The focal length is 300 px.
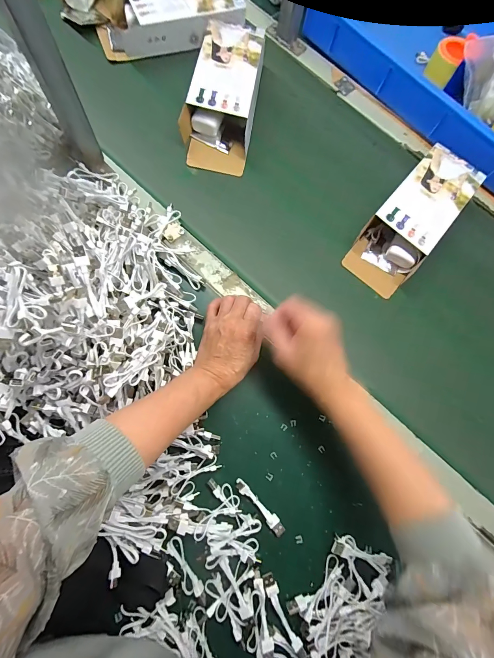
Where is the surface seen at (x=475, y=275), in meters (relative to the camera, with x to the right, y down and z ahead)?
(0.377, -0.088, 0.502)

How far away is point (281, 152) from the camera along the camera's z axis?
548 mm

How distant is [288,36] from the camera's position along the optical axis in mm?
571

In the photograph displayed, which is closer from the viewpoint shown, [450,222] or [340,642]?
[340,642]

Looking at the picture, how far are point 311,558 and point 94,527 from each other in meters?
0.275

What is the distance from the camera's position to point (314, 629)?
33.5 cm

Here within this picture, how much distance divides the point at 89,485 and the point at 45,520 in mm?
31

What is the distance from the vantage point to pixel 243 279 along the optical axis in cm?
45.7

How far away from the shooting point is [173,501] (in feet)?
1.178

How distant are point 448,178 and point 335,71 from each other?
12.22 inches

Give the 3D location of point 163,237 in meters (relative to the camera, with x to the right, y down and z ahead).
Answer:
(-0.125, -0.136, 0.454)

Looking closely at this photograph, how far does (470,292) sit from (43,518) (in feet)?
2.014

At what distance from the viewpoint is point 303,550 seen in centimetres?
36.9

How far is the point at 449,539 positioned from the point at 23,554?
318 mm

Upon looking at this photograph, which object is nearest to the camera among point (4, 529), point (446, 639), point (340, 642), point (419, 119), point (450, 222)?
point (4, 529)

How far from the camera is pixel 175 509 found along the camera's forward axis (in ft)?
1.172

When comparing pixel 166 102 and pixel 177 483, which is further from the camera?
pixel 166 102

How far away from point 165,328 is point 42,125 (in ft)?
1.123

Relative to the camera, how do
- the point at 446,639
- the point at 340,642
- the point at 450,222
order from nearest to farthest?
the point at 446,639 < the point at 340,642 < the point at 450,222

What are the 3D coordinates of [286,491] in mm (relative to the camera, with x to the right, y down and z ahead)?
(50, 206, 385)

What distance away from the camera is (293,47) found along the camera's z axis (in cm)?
57.3

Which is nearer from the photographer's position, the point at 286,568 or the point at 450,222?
the point at 286,568

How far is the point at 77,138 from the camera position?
1.353ft
